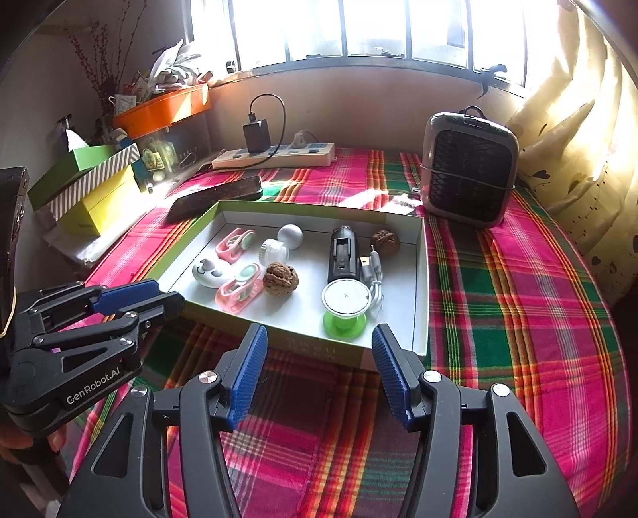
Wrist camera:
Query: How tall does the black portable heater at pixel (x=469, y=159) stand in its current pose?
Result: roughly 0.131 meters
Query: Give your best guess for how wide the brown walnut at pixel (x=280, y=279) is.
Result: roughly 0.028 meters
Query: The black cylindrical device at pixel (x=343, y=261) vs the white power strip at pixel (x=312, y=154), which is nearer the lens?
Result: the black cylindrical device
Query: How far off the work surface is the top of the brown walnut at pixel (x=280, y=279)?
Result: roughly 0.029 meters
